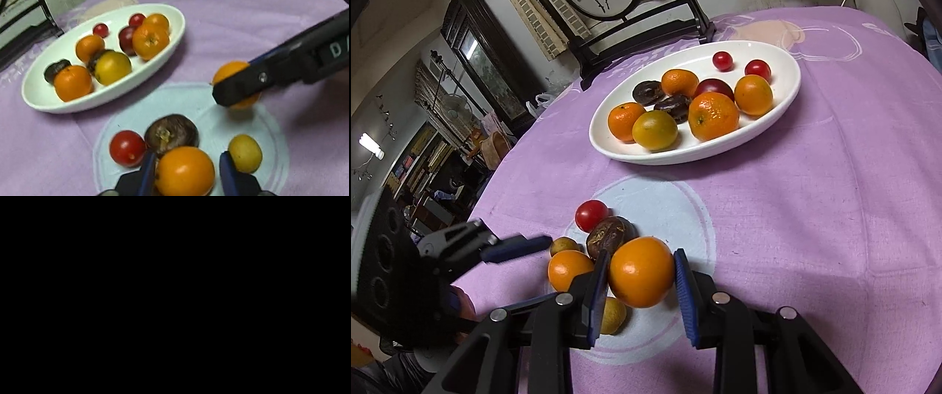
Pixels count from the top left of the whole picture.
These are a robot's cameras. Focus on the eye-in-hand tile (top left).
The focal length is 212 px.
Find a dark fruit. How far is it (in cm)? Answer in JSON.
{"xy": [172, 132], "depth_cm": 15.8}
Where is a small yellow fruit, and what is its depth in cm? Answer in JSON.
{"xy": [244, 153], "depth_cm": 13.2}
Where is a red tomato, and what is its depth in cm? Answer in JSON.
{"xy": [128, 148], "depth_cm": 15.2}
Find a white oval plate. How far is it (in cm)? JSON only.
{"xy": [41, 94], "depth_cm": 24.6}
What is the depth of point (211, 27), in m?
0.302
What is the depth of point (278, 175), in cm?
13.5
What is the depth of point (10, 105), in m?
0.267
